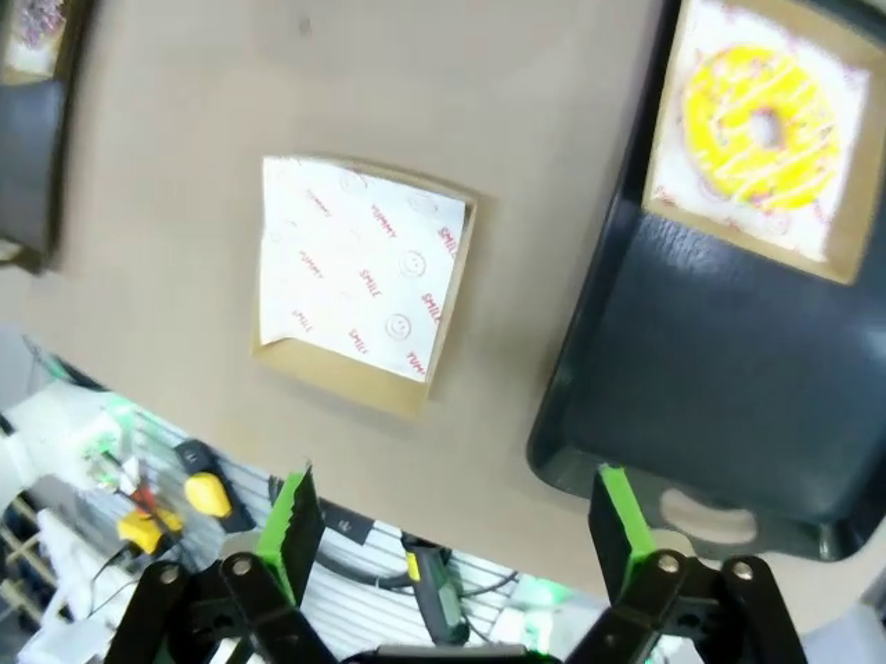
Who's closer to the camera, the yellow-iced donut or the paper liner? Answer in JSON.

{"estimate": "yellow-iced donut"}

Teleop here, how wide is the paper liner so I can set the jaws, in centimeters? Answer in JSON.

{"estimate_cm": 12.3}

